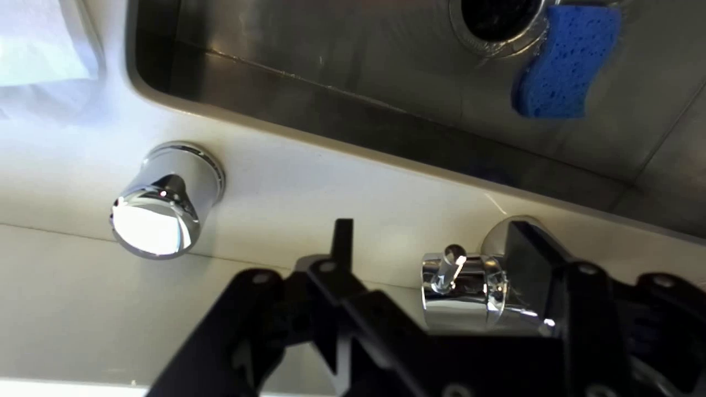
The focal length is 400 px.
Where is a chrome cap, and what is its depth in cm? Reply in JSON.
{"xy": [165, 200], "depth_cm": 19.1}
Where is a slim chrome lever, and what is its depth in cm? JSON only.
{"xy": [453, 268], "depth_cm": 22.7}
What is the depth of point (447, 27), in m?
0.40
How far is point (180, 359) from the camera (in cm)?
8.4
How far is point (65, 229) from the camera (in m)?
0.25
